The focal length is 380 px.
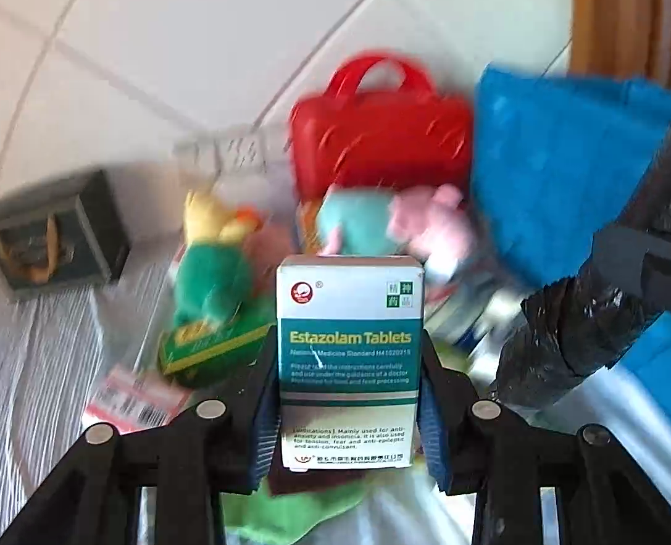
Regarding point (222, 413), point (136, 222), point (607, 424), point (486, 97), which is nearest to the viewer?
point (222, 413)

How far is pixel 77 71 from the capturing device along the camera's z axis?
457 mm

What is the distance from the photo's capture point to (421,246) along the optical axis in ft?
1.430

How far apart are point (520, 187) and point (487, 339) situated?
0.177 metres

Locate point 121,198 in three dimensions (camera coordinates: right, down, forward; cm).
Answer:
(-39.7, -12.9, 61.6)

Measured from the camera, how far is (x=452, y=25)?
0.577 m

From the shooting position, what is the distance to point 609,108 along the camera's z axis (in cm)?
24.9

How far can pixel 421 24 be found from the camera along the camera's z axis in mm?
566

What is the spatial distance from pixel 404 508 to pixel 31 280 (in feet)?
2.221

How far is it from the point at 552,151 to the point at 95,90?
66.8 cm

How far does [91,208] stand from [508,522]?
649mm

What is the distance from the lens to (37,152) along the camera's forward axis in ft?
1.662

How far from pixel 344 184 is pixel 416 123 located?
0.463ft

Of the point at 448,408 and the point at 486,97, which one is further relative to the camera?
the point at 486,97

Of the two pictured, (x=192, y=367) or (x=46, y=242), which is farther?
(x=46, y=242)

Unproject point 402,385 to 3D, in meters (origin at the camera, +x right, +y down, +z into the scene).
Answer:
(0.016, 0.028, 0.090)

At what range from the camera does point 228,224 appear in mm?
471

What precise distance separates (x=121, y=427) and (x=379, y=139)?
0.494 m

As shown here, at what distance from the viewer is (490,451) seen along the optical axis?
65 mm

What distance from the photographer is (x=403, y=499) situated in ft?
1.015

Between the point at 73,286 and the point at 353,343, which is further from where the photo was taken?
the point at 73,286

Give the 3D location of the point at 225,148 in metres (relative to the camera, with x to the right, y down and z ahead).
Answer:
(-0.193, -0.212, 0.615)

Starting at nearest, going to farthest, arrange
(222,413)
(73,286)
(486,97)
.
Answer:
(222,413) < (486,97) < (73,286)
